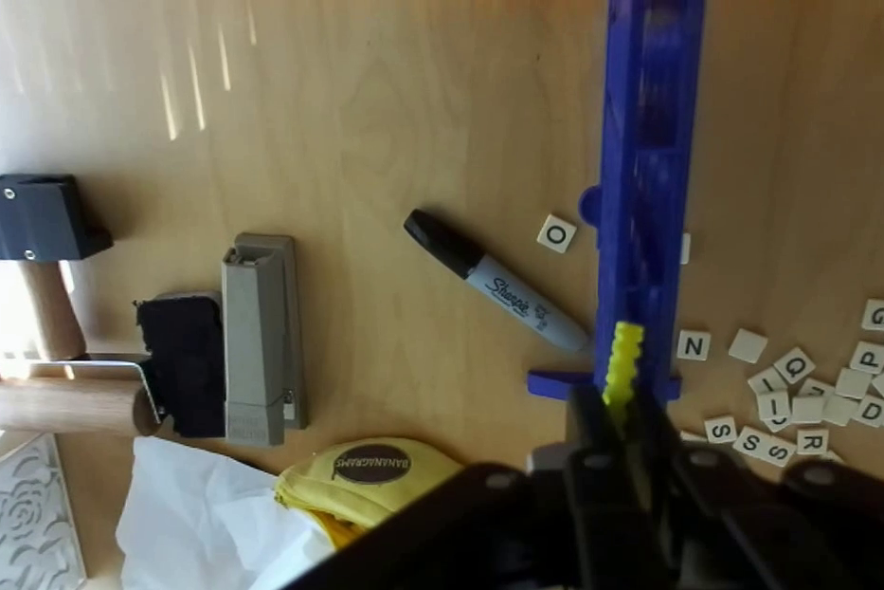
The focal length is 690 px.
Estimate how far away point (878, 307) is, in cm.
41.5
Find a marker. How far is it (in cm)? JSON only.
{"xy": [454, 249], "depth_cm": 41.8}
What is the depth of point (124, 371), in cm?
46.2
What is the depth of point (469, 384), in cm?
47.0
